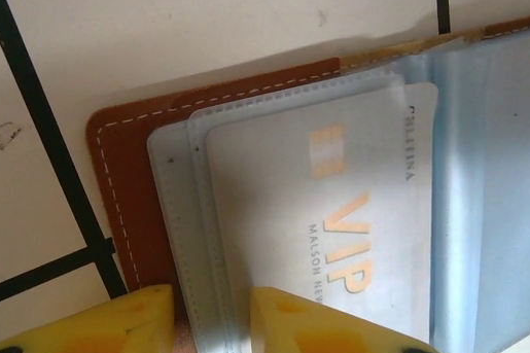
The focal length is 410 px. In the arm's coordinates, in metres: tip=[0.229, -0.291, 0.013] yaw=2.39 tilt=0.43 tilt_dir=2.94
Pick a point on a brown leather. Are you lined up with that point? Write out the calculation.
Brown leather: at (118, 131)
Where the gripper would land: (211, 305)
Offset right in the picture: about -0.018 m
Offset up in the picture: about 0.041 m
Picture right, in the arm's axes = (cos(yaw), sin(yaw)) = (cos(2.39), sin(2.39)) = (-0.731, 0.683)
Picture up, in the arm's axes = (-sin(yaw), cos(yaw)) = (-0.683, -0.731)
Move = offset right * picture right + offset up * picture up = -0.018 * (-0.731, 0.683) + 0.041 * (-0.683, -0.731) = (-0.015, -0.042) m
New position = tip + move = (0.229, -0.291) + (-0.015, -0.042) = (0.214, -0.333) m
Length of the move = sqrt((-0.015)^2 + (-0.042)^2) = 0.045 m
Lined up (within 0.02 m)? 0.045 >= 0.02, so no
